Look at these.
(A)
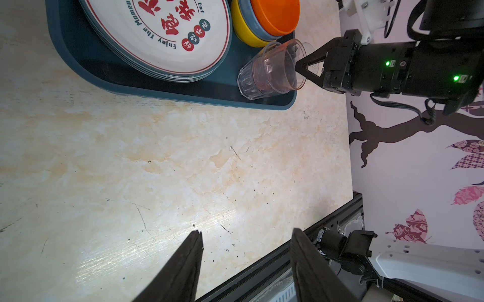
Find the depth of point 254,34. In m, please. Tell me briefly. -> Somewhere near 0.302 metres.
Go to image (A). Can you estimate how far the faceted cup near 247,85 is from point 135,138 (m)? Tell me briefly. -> About 0.207 metres, straight-line.
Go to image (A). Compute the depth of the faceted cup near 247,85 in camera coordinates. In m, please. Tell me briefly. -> The camera is 0.324 metres from the faceted cup near 247,85.
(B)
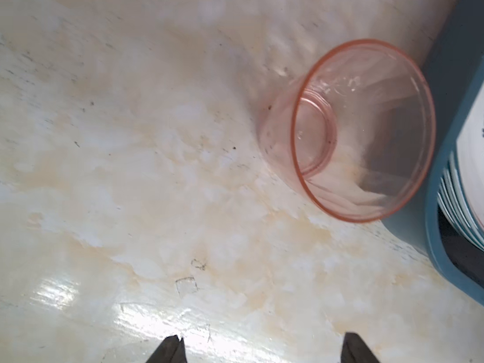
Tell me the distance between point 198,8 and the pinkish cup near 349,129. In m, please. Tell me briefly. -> Just about 0.122 metres.
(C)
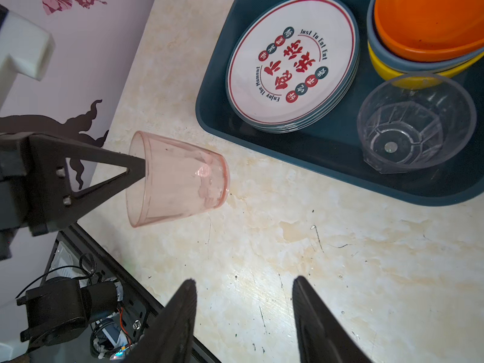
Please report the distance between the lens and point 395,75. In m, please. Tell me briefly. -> Roughly 0.213 metres.
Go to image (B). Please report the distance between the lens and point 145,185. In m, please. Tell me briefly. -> The camera is 0.183 metres from point 145,185.
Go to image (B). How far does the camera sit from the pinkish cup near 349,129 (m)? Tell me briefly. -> 0.208 metres.
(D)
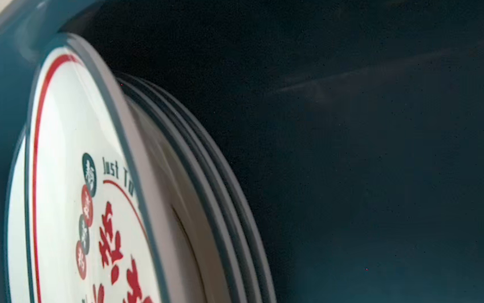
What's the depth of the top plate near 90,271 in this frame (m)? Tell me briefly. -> It's 0.168 metres away.
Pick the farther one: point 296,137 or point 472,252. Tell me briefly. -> Point 296,137 is the more distant one.
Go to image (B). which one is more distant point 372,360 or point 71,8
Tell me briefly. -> Point 71,8 is further away.
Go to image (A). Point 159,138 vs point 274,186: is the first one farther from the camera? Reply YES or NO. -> NO
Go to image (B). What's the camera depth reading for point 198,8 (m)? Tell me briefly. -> That's 0.178 metres.
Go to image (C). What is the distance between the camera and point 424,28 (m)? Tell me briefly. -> Close to 0.200 metres.
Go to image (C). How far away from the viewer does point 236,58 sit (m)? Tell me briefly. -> The depth is 0.342 metres.
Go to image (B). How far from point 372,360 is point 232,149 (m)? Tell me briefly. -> ~0.138 metres
